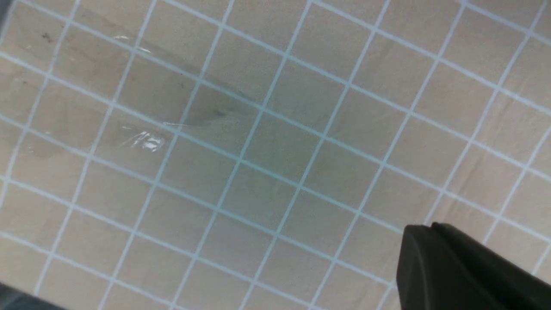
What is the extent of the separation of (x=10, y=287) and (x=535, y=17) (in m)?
0.418

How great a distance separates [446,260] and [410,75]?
19.9 cm

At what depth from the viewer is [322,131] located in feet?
0.901

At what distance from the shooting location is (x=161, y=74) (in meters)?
0.268

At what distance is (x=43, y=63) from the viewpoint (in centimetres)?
26.6

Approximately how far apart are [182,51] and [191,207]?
109 millimetres

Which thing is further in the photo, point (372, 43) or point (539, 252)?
point (539, 252)

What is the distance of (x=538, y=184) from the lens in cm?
28.3

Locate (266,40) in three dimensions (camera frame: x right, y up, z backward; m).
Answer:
(-0.008, 0.082, -0.265)

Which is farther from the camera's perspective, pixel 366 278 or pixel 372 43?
pixel 366 278

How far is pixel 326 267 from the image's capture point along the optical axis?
11.41 inches

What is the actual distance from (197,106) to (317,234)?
0.413ft

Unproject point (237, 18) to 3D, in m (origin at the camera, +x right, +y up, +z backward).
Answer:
(-0.027, 0.095, -0.263)

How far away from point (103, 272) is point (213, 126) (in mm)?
136

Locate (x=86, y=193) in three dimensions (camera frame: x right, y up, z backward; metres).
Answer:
(-0.136, -0.024, -0.279)

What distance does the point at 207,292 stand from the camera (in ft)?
0.955

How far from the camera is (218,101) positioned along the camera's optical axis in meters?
0.271

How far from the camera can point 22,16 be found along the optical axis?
262mm

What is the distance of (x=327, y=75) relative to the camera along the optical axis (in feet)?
0.882

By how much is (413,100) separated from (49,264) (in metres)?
0.287
